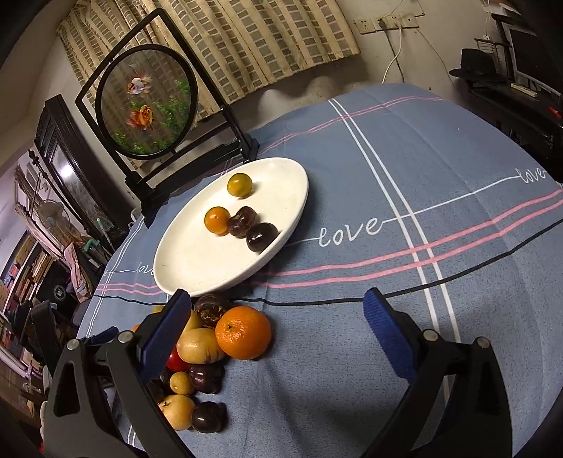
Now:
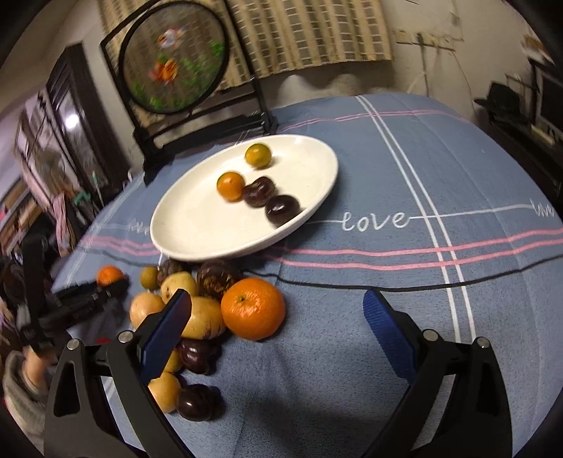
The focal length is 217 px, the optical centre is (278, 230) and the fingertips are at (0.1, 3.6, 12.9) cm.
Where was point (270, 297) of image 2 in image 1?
[253, 322]
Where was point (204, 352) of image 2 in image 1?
[209, 375]
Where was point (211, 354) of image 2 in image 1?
[215, 375]
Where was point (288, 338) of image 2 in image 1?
[278, 355]
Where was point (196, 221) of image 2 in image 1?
[192, 259]
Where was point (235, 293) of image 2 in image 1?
[224, 321]
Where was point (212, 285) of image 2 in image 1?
[207, 317]
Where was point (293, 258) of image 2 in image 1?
[277, 281]
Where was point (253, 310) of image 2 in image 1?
[240, 334]
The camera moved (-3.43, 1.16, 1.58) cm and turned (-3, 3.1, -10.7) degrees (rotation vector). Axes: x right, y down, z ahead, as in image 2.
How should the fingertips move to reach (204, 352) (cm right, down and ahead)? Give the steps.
Match in image 1: (209, 375)
Lens distortion: too large to triangulate
Depth: about 13.4 cm
Right of the camera: about -5.5 cm
Down from the camera: about 9.0 cm
Offset = (right, down, depth) - fingertips = (-5.5, 9.0, 13.4) - (0.1, 3.6, 12.9) = (-5.6, 5.4, 0.5) cm
If I closed now, would that point be between the fingertips? no
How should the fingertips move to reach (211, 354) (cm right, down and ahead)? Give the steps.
Match in image 1: (215, 375)
Lens distortion: too large to triangulate
Depth: about 13.8 cm
Right of the camera: about -5.1 cm
Down from the camera: about 9.3 cm
Offset = (right, down, depth) - fingertips = (-5.1, 9.3, 13.8) - (0.1, 3.6, 12.9) = (-5.2, 5.7, 0.9) cm
If I closed now, would that point be between the fingertips? no
